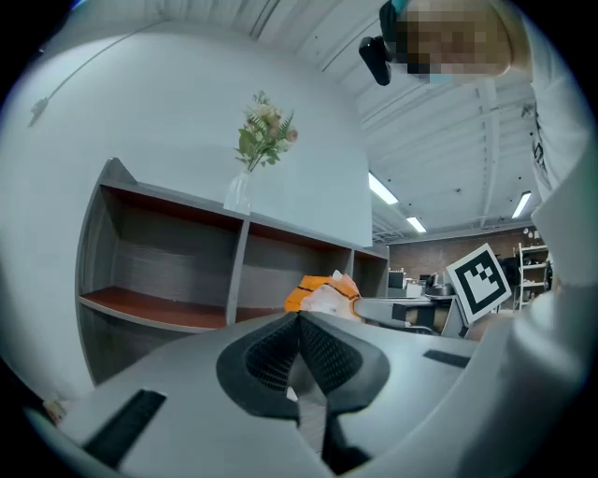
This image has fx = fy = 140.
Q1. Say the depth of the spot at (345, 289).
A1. Roughly 7.9 in from the viewpoint.

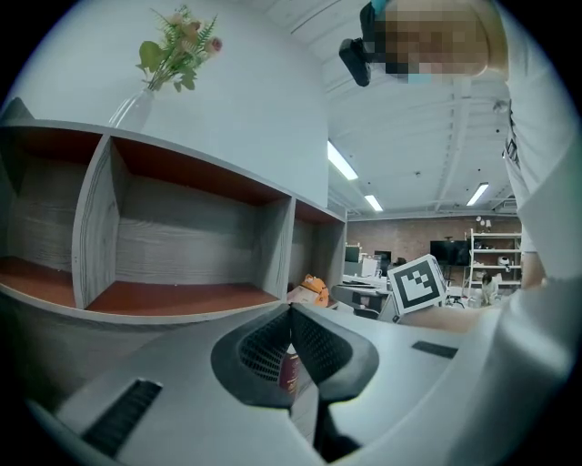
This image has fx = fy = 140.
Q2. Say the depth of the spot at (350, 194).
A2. Roughly 154.4 in from the viewpoint.

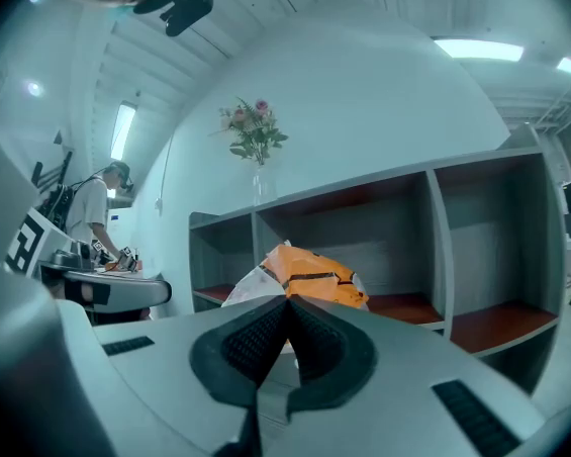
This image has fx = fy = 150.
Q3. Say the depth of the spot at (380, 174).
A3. Roughly 7.5 in from the viewpoint.

